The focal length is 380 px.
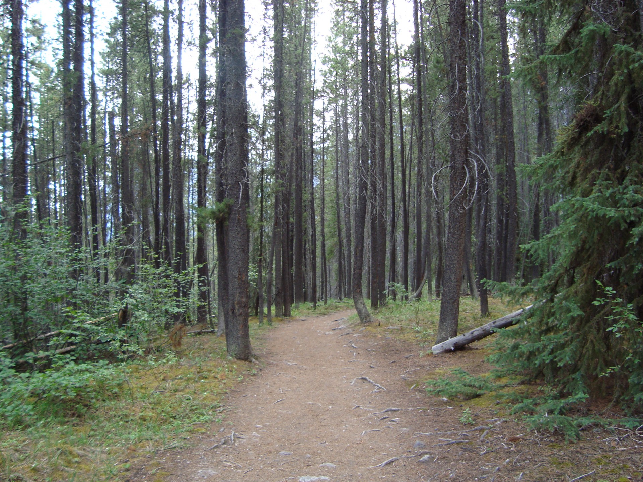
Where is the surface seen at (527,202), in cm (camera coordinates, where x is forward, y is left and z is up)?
(2673, -1445, 273)

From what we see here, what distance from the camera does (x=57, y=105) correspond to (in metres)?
21.7

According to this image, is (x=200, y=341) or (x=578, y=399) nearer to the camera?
(x=578, y=399)

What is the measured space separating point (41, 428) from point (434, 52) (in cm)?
1661

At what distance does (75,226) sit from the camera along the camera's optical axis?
1114 centimetres

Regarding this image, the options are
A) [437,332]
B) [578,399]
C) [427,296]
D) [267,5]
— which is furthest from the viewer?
[427,296]

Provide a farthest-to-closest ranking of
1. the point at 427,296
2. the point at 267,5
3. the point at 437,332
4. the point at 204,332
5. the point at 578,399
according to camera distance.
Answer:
the point at 427,296, the point at 267,5, the point at 204,332, the point at 437,332, the point at 578,399

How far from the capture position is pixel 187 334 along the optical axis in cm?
1188

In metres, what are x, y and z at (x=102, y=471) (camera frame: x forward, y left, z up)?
(4.03, 2.31, -2.43)

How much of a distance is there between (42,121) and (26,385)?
27473 millimetres

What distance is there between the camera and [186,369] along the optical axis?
7.88 m

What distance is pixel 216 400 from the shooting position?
667 centimetres

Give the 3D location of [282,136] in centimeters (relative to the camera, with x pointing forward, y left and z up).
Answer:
(1791, 181, 489)

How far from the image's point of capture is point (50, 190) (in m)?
23.5

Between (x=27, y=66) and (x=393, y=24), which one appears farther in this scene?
(x=393, y=24)

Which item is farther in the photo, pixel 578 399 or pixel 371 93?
pixel 371 93

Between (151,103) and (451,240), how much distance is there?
1783cm

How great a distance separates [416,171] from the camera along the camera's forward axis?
89.0ft

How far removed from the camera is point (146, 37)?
1556cm

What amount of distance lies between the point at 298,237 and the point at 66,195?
11815mm

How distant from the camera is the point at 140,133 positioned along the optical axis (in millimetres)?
13227

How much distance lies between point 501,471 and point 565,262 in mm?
2685

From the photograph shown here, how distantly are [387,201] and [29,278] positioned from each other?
84.5 feet
